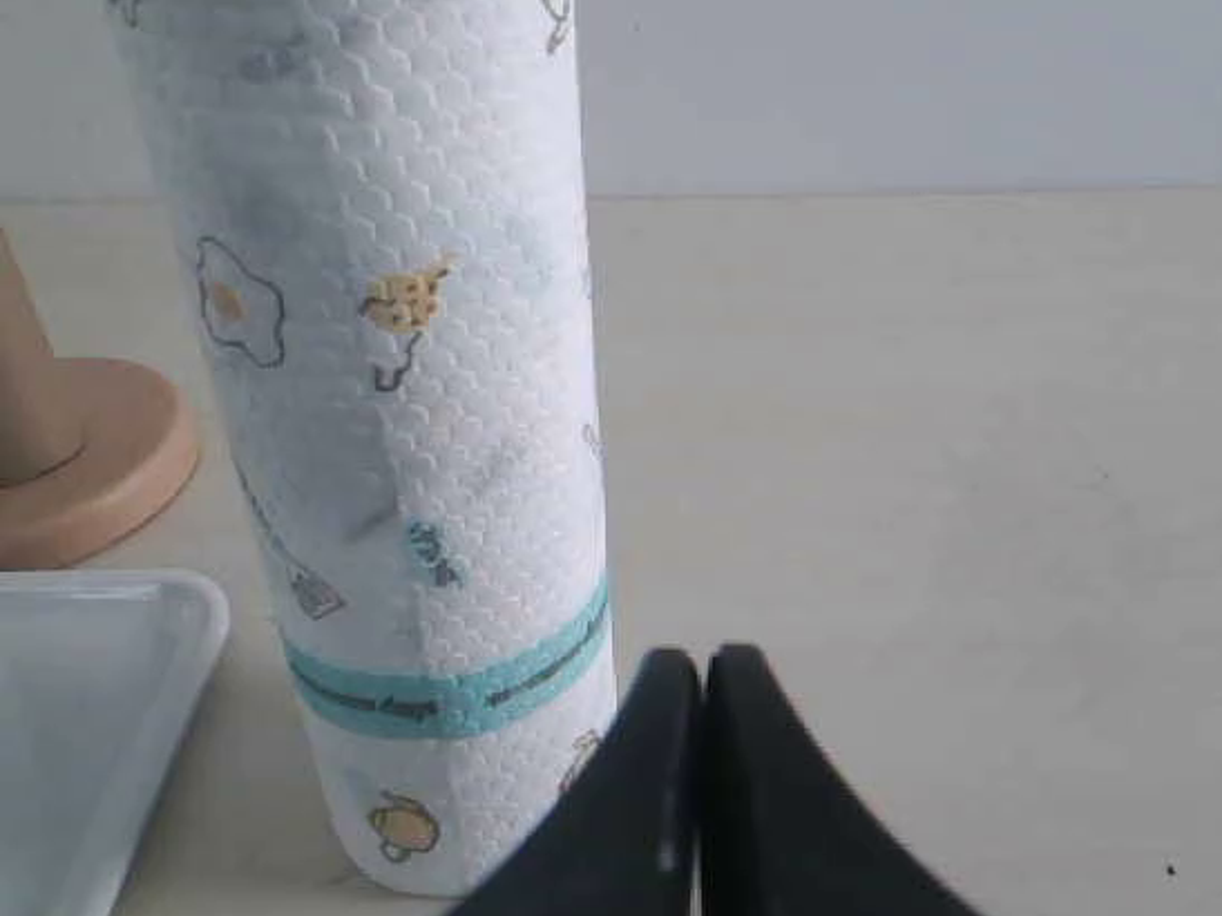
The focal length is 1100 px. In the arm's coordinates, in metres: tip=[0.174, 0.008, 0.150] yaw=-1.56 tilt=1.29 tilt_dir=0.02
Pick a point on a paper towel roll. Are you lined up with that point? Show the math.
Paper towel roll: pixel (405, 389)
Where the gripper would land, going straight down: below the image
Gap right in the image ~ -0.057 m
Gap up in the image ~ 0.095 m
Image right, in the arm's axes = (cos(yaw), sin(yaw)) = (cos(-1.56), sin(-1.56)) = (0.011, -1.000)
Image up, in the arm's axes = (-sin(yaw), cos(yaw)) = (1.000, 0.011)
Move = gap right * image right + gap up * image up = -0.057 * (0.011, -1.000) + 0.095 * (1.000, 0.011) = (0.094, 0.058) m
Target = tip + move = (0.174, 0.008) + (0.094, 0.058) = (0.268, 0.066) m
Length of the move = sqrt(0.094**2 + 0.058**2) = 0.110 m
Lined up (within 0.02 m)? 0.110 >= 0.02, so no
